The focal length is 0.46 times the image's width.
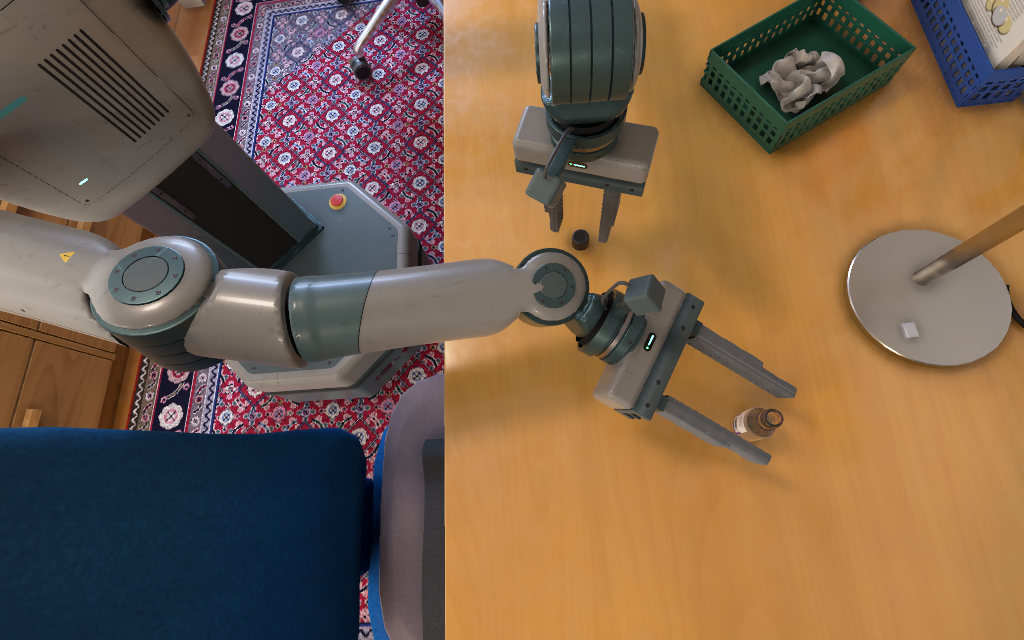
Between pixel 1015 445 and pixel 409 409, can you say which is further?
pixel 409 409

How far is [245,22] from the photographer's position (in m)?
1.928

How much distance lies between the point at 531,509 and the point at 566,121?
1.328 feet

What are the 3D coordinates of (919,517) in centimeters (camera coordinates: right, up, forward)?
(42.0, -20.4, 50.4)

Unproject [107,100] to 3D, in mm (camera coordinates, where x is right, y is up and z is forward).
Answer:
(-484, 263, 585)

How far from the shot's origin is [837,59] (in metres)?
0.644

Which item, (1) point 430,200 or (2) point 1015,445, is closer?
(2) point 1015,445

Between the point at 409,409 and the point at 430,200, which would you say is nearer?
the point at 409,409

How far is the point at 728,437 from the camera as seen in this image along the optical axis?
1.533 ft

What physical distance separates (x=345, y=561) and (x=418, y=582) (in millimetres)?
103

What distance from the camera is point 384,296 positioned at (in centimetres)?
42.0

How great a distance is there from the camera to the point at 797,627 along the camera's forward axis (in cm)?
48.6

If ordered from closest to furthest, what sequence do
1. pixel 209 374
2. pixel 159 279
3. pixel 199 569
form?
pixel 159 279 < pixel 199 569 < pixel 209 374

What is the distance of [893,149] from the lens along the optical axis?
2.101ft

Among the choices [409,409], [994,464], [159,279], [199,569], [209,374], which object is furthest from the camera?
[209,374]

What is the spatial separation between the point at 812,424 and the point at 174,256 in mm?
656

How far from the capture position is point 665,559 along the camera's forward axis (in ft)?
1.701

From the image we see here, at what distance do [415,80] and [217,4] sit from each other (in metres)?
0.987

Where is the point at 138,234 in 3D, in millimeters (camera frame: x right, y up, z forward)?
(-1193, 273, 1562)

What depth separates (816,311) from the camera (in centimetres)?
58.4

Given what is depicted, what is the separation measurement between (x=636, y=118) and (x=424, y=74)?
1.283m

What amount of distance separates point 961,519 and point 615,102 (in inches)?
21.43

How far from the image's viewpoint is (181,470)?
0.423m
